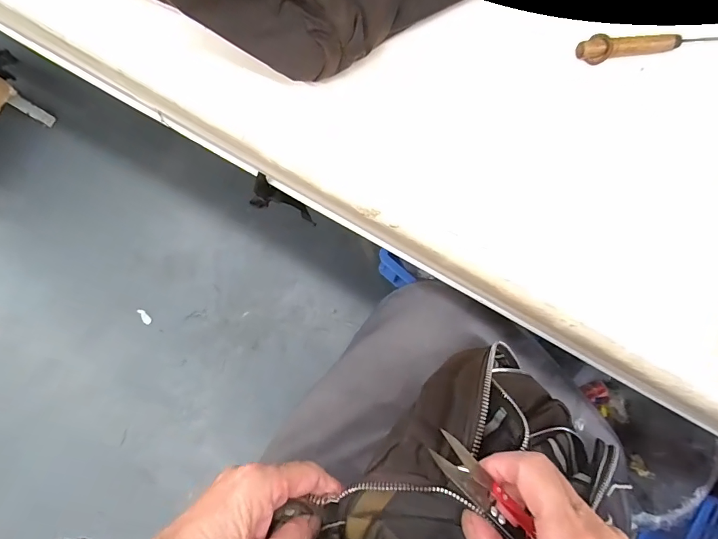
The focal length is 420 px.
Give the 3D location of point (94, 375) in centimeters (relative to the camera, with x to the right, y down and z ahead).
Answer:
(-57.0, 22.8, 91.3)

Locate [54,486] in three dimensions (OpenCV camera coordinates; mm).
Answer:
(-621, 444, 867)

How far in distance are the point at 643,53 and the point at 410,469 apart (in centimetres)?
31.9

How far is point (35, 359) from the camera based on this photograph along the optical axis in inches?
37.23

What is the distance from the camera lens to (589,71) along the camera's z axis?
0.294 m

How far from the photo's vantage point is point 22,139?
1026 millimetres

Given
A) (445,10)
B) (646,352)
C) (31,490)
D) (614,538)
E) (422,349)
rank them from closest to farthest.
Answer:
(614,538) < (646,352) < (445,10) < (422,349) < (31,490)

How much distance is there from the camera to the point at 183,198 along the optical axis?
1.009 m

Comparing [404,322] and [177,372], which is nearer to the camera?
[404,322]

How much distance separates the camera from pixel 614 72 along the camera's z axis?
292mm

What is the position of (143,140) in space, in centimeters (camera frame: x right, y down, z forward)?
(-51.3, -30.6, 100.9)

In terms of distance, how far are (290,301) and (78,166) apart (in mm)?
631

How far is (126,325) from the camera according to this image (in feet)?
3.064

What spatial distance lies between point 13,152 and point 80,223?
231 mm

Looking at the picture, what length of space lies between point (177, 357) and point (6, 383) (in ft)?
1.262

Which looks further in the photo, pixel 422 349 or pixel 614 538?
pixel 422 349

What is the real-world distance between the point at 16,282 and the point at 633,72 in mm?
1231

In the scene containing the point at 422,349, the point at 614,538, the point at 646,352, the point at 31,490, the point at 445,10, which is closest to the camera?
the point at 614,538

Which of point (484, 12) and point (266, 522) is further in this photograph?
point (484, 12)

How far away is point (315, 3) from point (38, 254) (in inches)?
41.97

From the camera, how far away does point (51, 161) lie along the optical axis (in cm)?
103.6

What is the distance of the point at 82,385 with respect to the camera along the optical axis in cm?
91.2

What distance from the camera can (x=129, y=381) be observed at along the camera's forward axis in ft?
2.970
